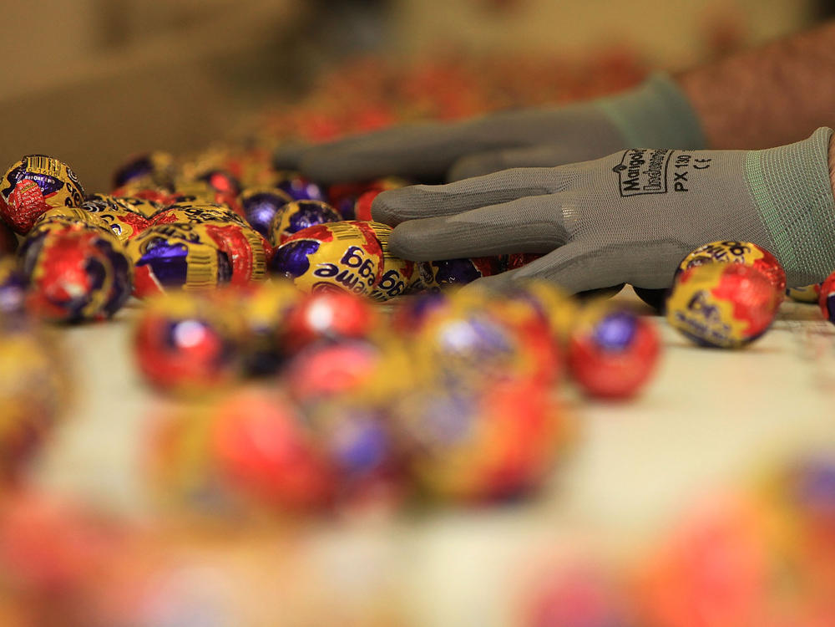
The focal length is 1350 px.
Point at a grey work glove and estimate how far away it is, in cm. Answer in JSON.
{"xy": [508, 138], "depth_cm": 75.1}
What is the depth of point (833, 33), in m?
0.847
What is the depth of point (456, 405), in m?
0.412
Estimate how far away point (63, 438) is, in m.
0.435
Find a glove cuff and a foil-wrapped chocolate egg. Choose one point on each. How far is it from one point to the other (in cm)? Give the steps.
Glove cuff: pixel (655, 116), depth ≈ 82.2 cm
Foil-wrapped chocolate egg: pixel (482, 439), depth ≈ 40.7 cm
Gap in the image plane ≈ 20.1 cm
Depth gap = 82.2 − 40.7 = 41.5 cm
Total distance = √(gap in the image plane² + depth gap²) = √(20.1² + 41.5²) = 46.1 cm
